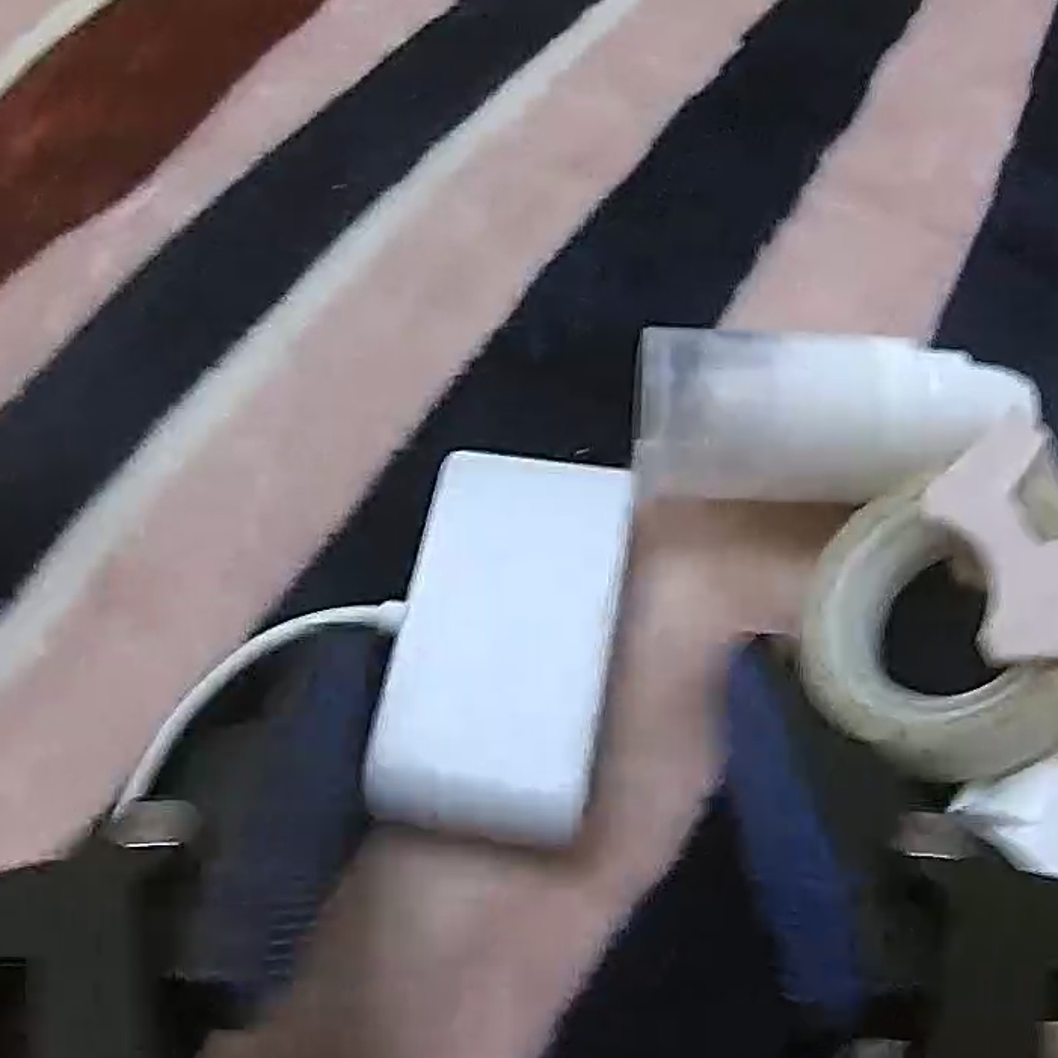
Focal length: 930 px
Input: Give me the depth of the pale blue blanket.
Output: pale blue blanket not visible
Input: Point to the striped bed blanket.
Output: column 385, row 113
